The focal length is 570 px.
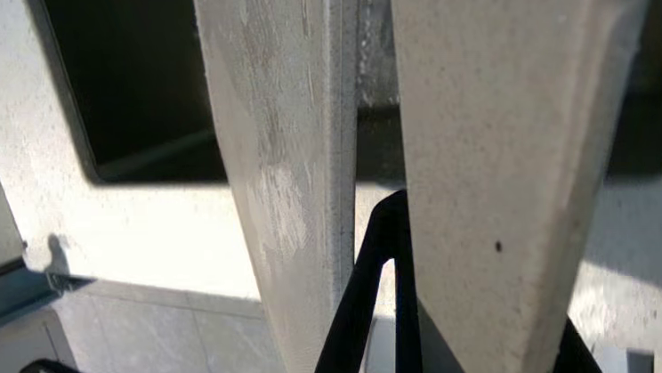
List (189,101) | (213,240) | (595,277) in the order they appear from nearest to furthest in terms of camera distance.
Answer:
(595,277) → (213,240) → (189,101)

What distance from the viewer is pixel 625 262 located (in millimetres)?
297

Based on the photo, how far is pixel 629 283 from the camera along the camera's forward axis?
298 millimetres

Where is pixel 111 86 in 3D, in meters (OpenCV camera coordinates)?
(-0.215, -0.097, 0.592)

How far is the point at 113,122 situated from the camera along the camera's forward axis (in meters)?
0.59

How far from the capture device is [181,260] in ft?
1.69

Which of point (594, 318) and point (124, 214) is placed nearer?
point (594, 318)

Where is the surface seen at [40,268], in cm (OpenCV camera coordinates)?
(-33.0, 9.4, 67.5)

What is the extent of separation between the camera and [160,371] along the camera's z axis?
85.64 inches

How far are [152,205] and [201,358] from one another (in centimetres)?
164.6

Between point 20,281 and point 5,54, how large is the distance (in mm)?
279

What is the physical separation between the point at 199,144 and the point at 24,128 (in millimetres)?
168

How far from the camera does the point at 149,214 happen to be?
522 millimetres

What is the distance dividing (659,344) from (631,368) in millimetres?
24

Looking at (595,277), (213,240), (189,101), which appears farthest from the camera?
(189,101)

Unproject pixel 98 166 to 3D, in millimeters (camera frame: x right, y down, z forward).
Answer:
(-223, -18, 574)

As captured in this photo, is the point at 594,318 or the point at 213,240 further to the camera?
the point at 213,240

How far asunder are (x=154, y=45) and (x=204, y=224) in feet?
0.80

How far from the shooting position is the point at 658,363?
0.990 feet

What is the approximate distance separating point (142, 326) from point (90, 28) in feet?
5.96

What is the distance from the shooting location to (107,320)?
2323 millimetres

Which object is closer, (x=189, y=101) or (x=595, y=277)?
(x=595, y=277)

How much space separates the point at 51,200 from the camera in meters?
0.61
